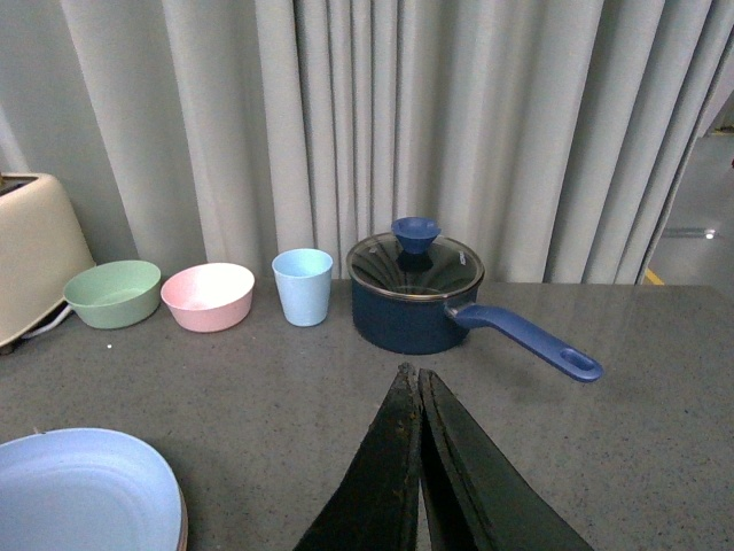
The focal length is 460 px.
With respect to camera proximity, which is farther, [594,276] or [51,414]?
[594,276]

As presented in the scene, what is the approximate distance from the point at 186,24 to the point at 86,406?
1.417 feet

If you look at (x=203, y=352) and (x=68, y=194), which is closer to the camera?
(x=203, y=352)

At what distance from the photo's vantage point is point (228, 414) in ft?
1.523

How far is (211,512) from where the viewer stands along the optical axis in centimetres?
37.0

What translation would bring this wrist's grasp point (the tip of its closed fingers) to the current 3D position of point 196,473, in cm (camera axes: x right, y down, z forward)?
(-16.0, 14.8, 30.2)

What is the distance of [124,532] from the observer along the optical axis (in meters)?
0.346

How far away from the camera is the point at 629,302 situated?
0.666 meters

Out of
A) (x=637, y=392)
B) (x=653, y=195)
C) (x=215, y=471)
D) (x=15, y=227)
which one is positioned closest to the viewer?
(x=215, y=471)

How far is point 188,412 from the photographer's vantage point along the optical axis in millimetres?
467

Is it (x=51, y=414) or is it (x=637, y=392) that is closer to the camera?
(x=51, y=414)

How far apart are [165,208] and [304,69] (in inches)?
11.47

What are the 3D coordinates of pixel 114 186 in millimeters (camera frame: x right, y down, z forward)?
(-367, -137, 656)

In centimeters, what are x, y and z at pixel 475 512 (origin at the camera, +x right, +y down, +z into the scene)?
(1.4, 3.1, 6.1)

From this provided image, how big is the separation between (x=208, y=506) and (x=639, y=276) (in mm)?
684

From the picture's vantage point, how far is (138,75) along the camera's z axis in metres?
0.571

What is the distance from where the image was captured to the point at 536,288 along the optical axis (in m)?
0.704

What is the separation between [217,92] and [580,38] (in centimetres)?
43.4

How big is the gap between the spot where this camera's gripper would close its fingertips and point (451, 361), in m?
0.457

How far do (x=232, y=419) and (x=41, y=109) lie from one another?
48.2 centimetres

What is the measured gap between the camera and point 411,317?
0.520 m

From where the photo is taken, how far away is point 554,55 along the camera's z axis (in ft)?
1.787

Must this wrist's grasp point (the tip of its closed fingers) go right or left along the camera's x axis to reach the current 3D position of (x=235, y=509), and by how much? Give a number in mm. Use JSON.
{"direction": "left", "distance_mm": 116}

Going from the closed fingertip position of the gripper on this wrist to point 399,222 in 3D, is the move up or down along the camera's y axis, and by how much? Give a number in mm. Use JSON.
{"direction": "up", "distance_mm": 97}

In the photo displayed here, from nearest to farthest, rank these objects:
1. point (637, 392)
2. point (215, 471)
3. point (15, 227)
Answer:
point (215, 471) < point (637, 392) < point (15, 227)

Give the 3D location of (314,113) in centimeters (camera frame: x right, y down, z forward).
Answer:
(-6.6, -21.1, 57.3)

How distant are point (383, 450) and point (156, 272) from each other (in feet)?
2.094
